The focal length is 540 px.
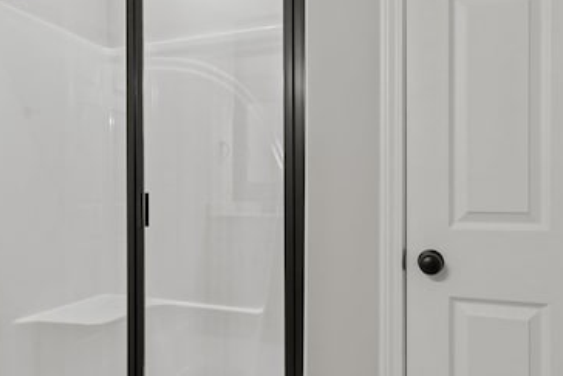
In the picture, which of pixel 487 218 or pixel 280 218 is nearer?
pixel 487 218

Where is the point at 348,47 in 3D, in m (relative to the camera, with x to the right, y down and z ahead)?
(0.17, -0.37, 1.43)

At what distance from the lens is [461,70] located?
4.42 ft

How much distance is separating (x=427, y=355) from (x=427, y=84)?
676mm

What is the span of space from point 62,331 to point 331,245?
1289 mm

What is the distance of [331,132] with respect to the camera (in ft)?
4.77

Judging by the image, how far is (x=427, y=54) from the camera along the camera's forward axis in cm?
137

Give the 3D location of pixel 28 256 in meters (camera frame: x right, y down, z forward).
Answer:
(-1.05, 0.28, 2.14)

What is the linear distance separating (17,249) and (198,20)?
1194mm

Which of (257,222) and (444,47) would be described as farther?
(257,222)

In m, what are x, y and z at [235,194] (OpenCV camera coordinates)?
(-0.17, 0.02, 1.97)

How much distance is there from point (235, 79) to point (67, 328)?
1204 mm

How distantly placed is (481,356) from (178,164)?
1196 mm

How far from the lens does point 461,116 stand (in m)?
1.35

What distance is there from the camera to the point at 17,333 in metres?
2.16

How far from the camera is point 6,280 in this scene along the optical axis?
2169mm

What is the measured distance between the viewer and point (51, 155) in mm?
2107

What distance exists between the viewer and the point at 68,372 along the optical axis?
2.09 m

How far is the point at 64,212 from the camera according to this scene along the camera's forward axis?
209 cm

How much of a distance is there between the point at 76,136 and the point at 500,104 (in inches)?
59.9

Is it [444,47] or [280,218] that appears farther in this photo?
[280,218]
